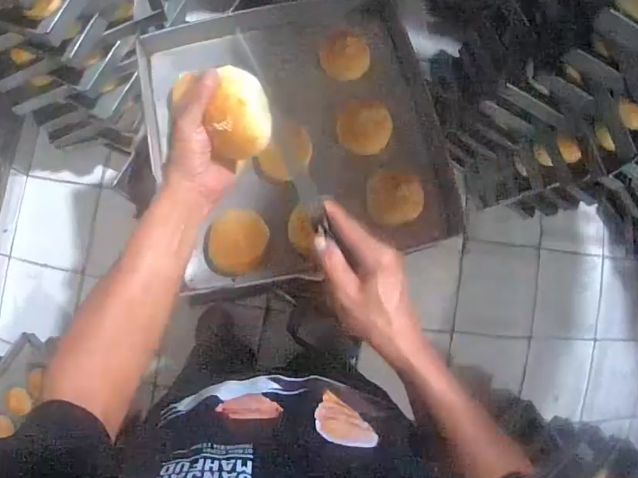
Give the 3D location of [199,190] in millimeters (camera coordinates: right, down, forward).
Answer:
(-119, -48, 465)

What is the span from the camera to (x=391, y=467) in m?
0.355

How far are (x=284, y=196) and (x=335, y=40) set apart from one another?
295 millimetres

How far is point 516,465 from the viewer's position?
0.413 meters

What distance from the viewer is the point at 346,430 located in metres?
0.378

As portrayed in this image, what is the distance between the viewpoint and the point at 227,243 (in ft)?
2.359

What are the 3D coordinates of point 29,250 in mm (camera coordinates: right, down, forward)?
(-973, 57, 1406)

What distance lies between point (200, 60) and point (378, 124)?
0.340m

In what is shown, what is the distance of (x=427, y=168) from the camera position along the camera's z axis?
762 mm

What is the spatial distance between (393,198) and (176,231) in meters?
0.417

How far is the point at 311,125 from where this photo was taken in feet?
2.615

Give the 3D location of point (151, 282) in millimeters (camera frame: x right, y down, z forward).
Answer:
(-154, 42, 425)

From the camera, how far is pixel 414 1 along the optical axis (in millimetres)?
1701

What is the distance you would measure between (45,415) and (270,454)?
0.180 m

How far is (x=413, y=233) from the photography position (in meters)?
0.763

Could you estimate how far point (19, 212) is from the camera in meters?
1.393
